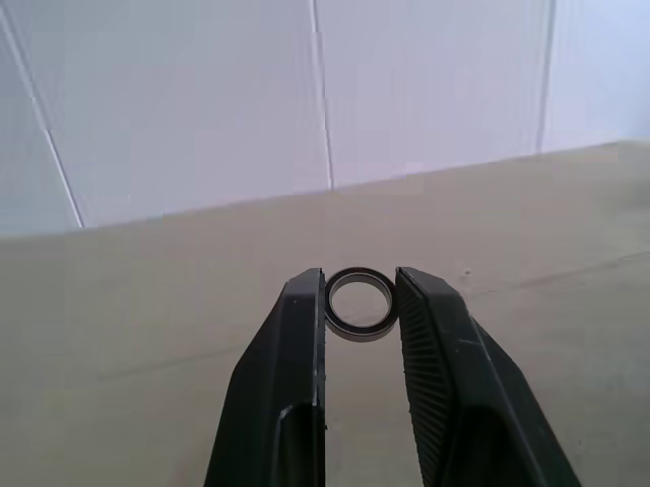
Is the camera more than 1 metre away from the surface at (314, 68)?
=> no
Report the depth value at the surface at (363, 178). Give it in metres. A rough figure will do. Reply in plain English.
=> About 0.64 metres.
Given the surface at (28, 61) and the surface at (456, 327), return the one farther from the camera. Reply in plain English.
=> The surface at (28, 61), by depth.
